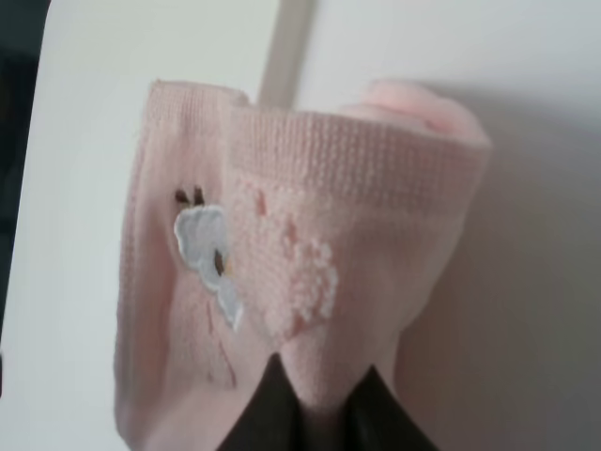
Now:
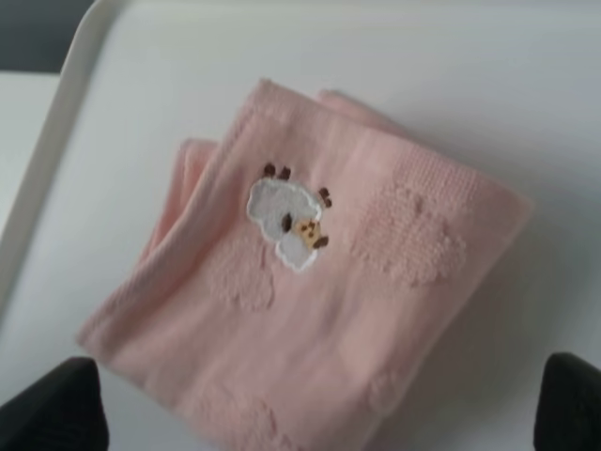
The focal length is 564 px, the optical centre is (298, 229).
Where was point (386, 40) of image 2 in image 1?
out of view
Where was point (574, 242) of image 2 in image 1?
out of view
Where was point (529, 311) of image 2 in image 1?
out of view
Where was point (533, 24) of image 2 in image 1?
out of view
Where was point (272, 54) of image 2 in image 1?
out of view
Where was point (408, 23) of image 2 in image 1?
out of view
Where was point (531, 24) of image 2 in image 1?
out of view
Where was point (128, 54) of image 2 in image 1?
out of view
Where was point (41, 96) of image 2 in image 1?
out of view
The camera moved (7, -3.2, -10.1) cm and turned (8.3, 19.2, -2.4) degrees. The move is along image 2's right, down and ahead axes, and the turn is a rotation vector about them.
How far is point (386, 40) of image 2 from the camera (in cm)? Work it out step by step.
Match in image 1: out of view, so can't triangulate
Depth ≈ 22.1 cm
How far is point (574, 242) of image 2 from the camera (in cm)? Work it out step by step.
Match in image 1: out of view, so can't triangulate
Depth ≈ 17.6 cm
